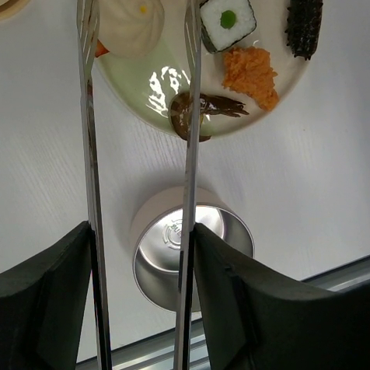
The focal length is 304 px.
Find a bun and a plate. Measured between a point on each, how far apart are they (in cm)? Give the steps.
Bun: at (130, 27), depth: about 22.2 cm
Plate: at (131, 74), depth: about 27.5 cm
Difference across the image: about 1.5 cm
Depth difference = 27.5 - 22.2 = 5.3 cm
Straight-line distance = sqrt(difference across the image^2 + depth difference^2) = sqrt(1.5^2 + 5.3^2) = 5.5 cm
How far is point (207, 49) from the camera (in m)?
0.269
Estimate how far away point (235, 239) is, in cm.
31.5
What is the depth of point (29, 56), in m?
0.266
